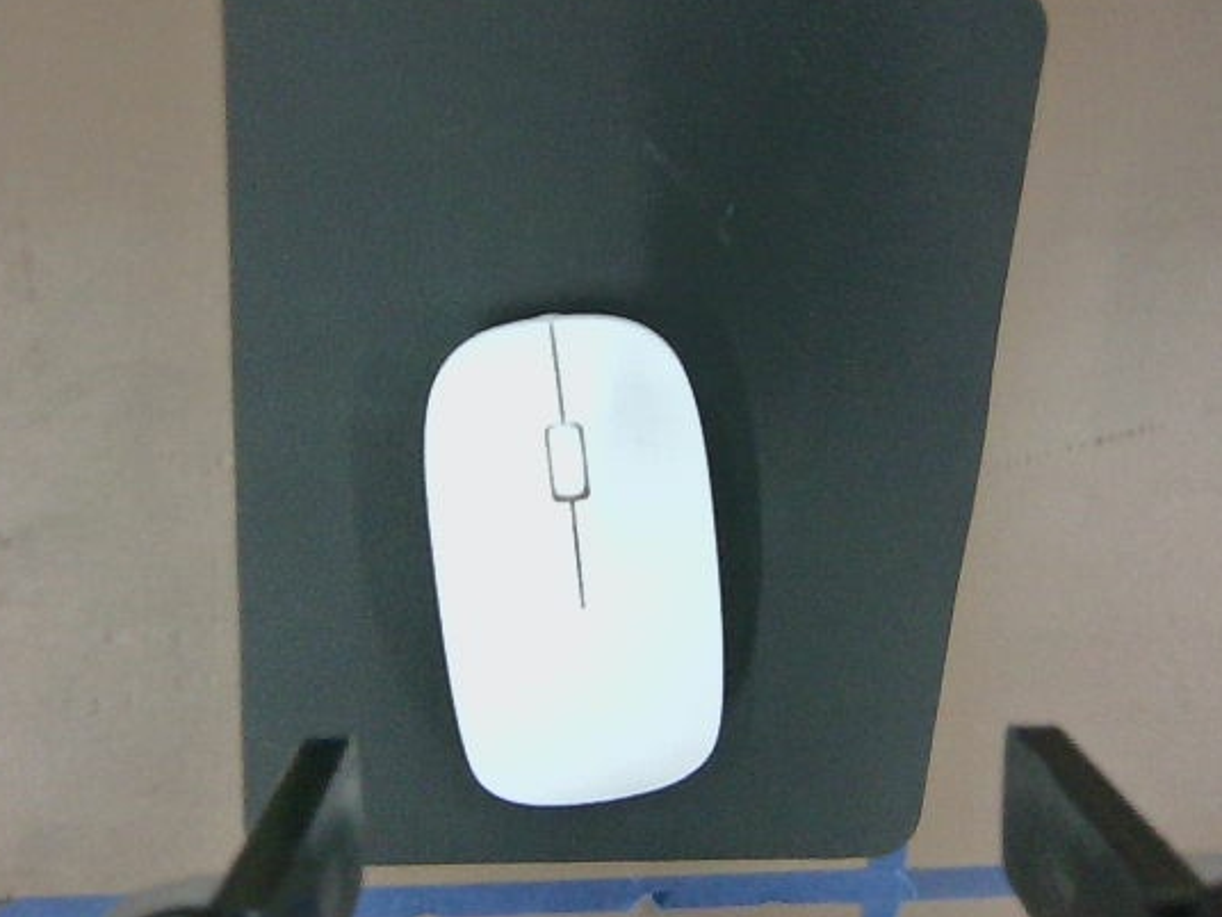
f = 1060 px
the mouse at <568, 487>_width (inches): 2.4
